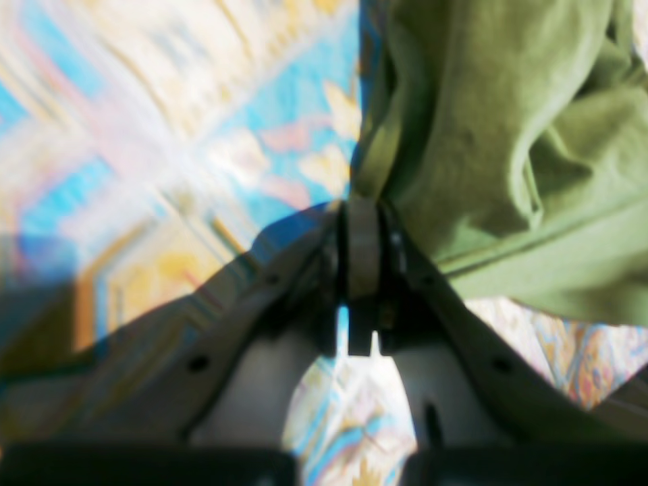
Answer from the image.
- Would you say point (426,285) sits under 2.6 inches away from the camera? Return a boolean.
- false
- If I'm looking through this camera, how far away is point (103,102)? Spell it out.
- three inches
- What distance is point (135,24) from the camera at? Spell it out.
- three inches
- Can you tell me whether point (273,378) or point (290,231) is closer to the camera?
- point (273,378)
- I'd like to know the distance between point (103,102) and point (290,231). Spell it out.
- two inches
